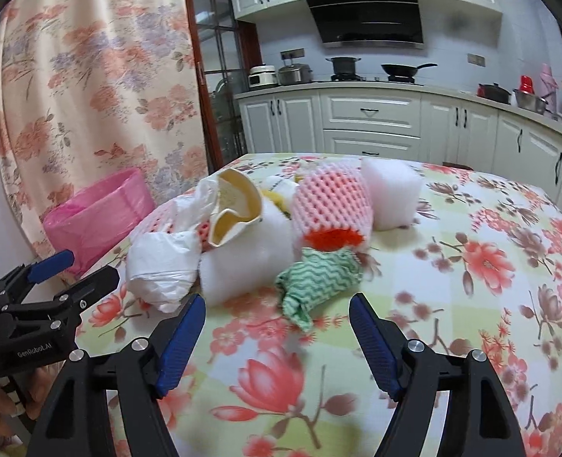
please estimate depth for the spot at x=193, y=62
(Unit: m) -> 0.64 meters
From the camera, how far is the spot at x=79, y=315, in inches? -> 4 inches
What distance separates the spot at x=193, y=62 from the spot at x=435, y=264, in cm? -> 88 centimeters
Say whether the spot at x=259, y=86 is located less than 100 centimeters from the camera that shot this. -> No
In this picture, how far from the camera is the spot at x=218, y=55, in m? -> 1.77 meters
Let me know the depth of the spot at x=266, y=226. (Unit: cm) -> 18 centimeters
